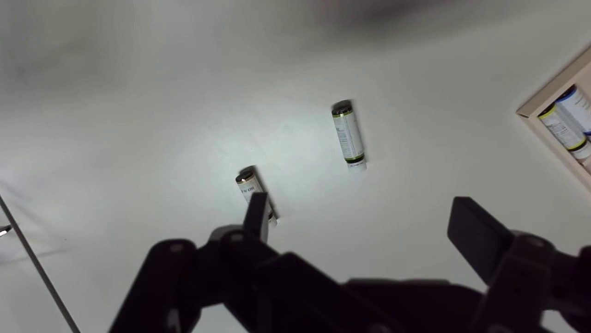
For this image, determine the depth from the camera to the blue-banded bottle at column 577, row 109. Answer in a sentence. In camera coordinates, the blue-banded bottle at column 577, row 109 has a depth of 36.0cm.
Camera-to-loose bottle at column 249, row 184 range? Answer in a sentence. The range from the camera to the loose bottle at column 249, row 184 is 41.3cm.
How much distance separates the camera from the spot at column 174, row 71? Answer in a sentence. The estimated depth of the spot at column 174, row 71 from the camera is 39.1cm.
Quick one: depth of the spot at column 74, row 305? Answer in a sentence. The spot at column 74, row 305 has a depth from the camera of 51.2cm.
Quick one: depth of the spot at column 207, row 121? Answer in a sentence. The spot at column 207, row 121 is at a depth of 40.8cm.
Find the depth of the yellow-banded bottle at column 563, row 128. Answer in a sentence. The distance between the lens and the yellow-banded bottle at column 563, row 128 is 36.5cm.
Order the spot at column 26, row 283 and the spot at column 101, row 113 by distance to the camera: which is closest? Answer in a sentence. The nearer to the camera, of the spot at column 26, row 283 and the spot at column 101, row 113, is the spot at column 101, row 113.
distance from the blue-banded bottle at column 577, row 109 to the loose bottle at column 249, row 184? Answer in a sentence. The loose bottle at column 249, row 184 lies at a distance from the blue-banded bottle at column 577, row 109 of about 36.9cm.
